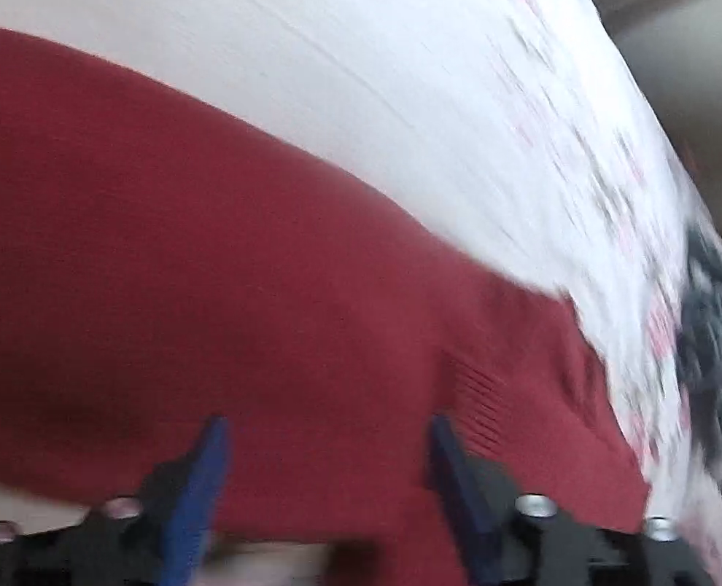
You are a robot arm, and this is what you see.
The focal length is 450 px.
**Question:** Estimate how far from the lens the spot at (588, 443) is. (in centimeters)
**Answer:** It's roughly 33.1cm from the lens.

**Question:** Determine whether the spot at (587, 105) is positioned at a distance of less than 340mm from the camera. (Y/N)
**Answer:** N

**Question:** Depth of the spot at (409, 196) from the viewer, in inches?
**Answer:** Around 10.6in.

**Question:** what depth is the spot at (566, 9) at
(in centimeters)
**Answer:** About 70.4cm from the camera.

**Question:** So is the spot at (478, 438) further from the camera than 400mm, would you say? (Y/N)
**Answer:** N

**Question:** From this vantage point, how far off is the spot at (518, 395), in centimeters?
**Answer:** Approximately 26.3cm.

